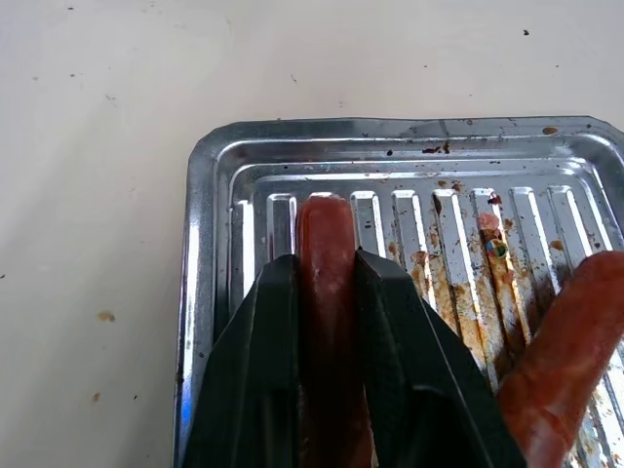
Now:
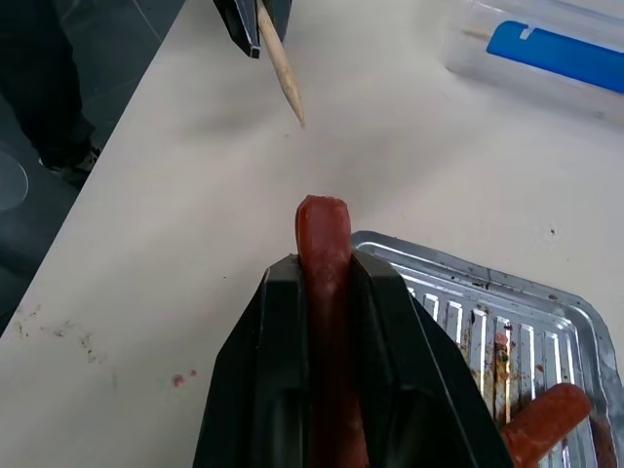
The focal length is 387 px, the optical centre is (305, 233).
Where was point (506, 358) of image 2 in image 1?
[503, 249]
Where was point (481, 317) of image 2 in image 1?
[449, 199]
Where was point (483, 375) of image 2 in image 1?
[475, 289]
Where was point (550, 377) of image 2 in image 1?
[574, 253]
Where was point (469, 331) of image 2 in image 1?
[437, 226]
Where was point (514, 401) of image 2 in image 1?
[530, 309]
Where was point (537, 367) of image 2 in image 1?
[552, 245]
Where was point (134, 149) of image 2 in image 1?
out of view
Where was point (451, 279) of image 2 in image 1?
[388, 155]
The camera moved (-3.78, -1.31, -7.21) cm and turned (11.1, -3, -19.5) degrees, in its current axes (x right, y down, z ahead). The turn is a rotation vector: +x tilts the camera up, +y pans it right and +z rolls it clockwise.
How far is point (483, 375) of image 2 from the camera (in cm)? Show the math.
Same point in image 1: (475, 289)
Lens distortion: small
Without the rotation = (475, 289) rotated by (-11.1, 3, 19.5) degrees = (467, 433)
Shift in y = 433 - 375 = 58 px
Pixels from centre = 433 - 233 = 200 px
Depth = (focal length * move down - pixels from centre * move ahead) / shift = (387 * (-1.31) - 200 * (-7.21)) / 58 = (-506.97 - (-1442)) / 58 = 935.03 / 58 = 16.1 cm
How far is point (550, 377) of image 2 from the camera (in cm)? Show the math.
Same point in image 1: (574, 253)
Lens distortion: small
Without the rotation = (574, 253) rotated by (-11.1, 3, 19.5) degrees = (583, 433)
Shift in y = 433 - 377 = 56 px
Pixels from centre = 433 - 233 = 200 px
Depth = (focal length * move down - pixels from centre * move ahead) / shift = (387 * (-1.31) - 200 * (-7.21)) / 56 = (-506.97 - (-1442)) / 56 = 935.03 / 56 = 16.7 cm
